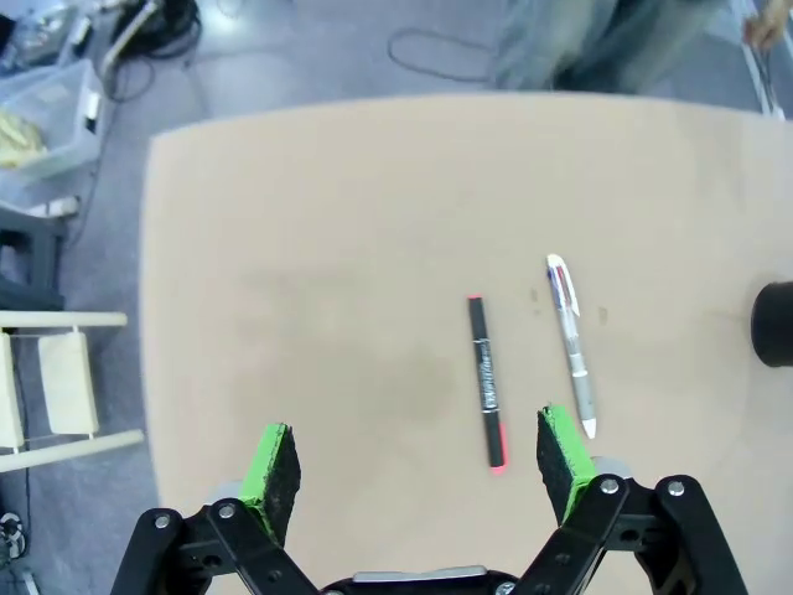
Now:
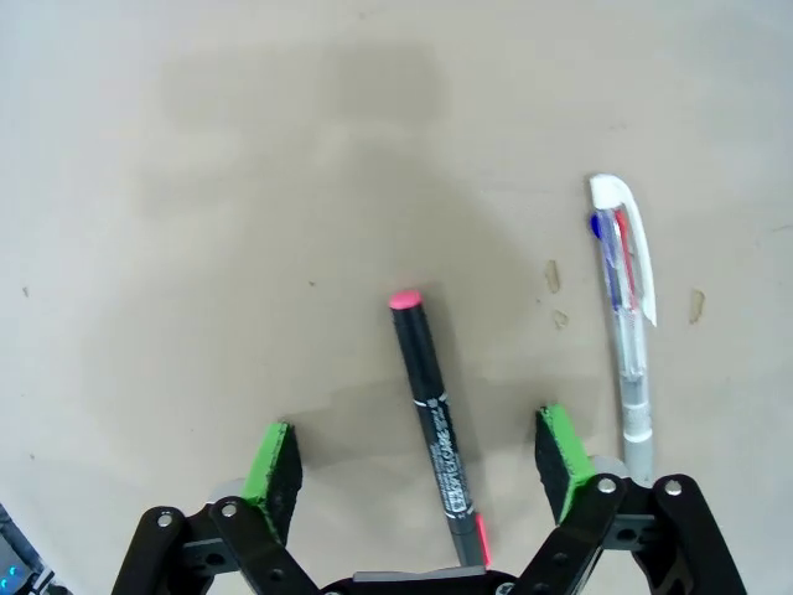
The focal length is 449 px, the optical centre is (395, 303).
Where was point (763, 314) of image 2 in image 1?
[645, 323]
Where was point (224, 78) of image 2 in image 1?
[412, 206]
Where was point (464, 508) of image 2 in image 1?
[495, 407]
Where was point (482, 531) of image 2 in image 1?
[504, 435]
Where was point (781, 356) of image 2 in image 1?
[665, 349]
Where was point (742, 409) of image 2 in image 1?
[646, 379]
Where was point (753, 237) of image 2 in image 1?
[630, 284]
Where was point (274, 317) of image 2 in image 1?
[419, 303]
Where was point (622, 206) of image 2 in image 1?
[559, 265]
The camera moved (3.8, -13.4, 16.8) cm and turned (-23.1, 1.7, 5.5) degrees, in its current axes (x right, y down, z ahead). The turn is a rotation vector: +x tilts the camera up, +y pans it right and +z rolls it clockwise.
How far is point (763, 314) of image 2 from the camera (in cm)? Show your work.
Match in image 1: (645, 323)
Lens distortion: too large to triangulate
Estimated depth: about 13.5 cm
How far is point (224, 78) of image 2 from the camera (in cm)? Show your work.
Match in image 1: (412, 206)
Lens distortion: too large to triangulate
Estimated depth: about 11.0 cm
